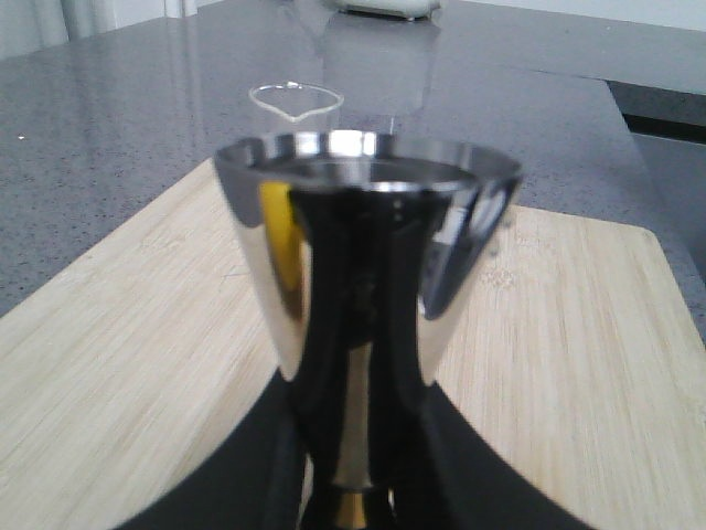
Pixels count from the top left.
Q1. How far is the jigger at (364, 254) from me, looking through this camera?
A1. 6.4 cm

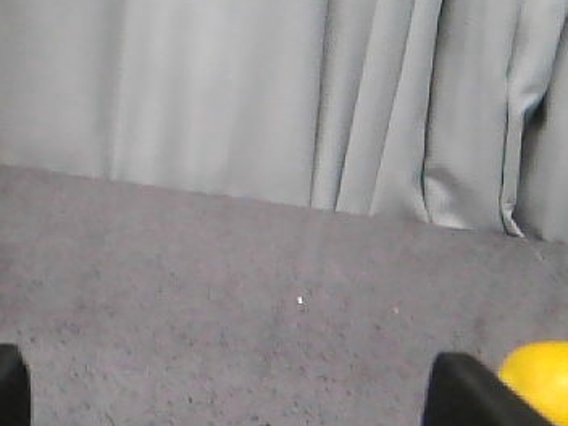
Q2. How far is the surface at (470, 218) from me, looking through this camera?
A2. 78.8 cm

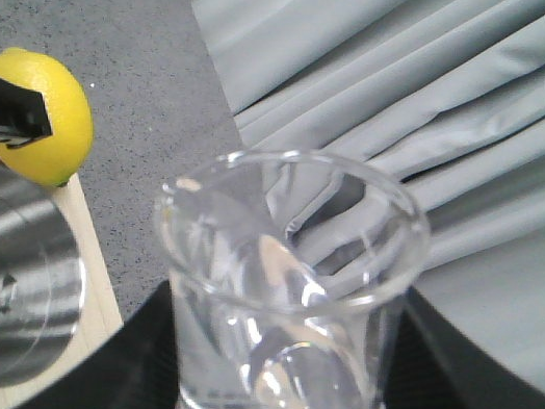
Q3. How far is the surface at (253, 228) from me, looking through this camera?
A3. 18.6 cm

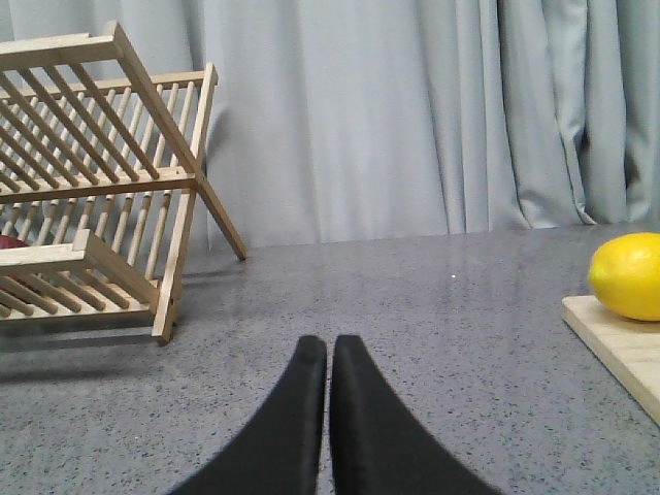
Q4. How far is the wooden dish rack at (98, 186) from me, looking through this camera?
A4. 55.0 cm

